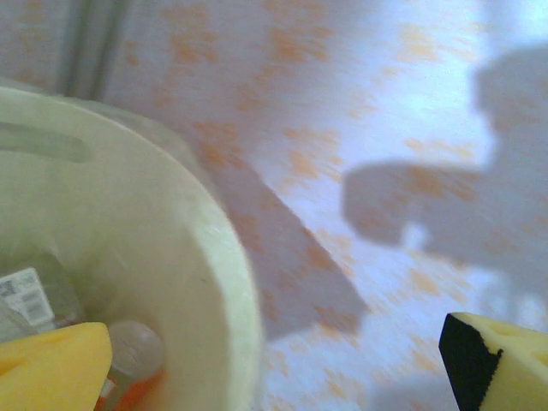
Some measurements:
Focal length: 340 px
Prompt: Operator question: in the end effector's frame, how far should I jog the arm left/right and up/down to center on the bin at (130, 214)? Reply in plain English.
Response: The gripper should go 12.3 cm to the left and 5.9 cm down.

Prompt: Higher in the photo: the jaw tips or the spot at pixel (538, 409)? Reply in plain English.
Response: The jaw tips are higher in the photo.

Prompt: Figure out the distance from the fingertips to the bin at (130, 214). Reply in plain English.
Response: I estimate 22.8 cm.

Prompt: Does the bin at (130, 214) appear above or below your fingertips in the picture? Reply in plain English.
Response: The bin at (130, 214) appears above the fingertips in the picture.

